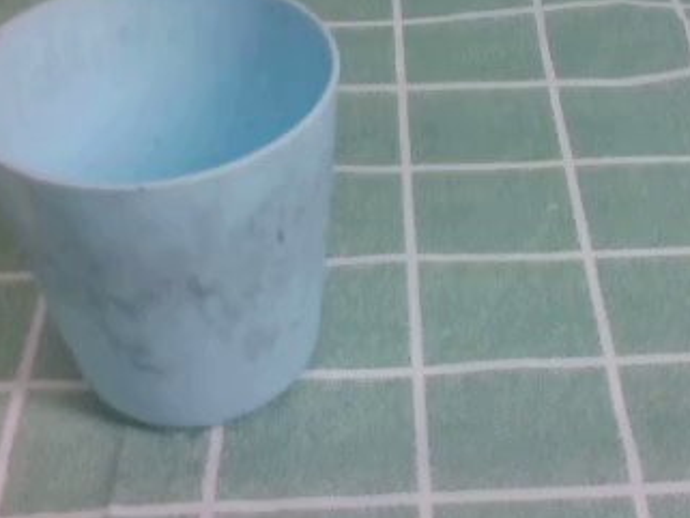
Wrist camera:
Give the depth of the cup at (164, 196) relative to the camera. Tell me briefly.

25.9 cm from the camera.

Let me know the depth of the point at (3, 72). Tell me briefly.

It's 29.9 cm away.

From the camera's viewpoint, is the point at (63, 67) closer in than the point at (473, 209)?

yes

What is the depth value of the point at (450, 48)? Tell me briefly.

Looks like 44.7 cm.

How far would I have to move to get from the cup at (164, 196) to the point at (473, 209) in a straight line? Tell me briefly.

It's about 14.4 cm.

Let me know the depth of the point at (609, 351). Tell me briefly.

The point at (609, 351) sits about 34.0 cm away.

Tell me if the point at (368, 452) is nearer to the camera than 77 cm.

yes

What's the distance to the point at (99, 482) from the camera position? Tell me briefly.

I'd say 31.4 cm.

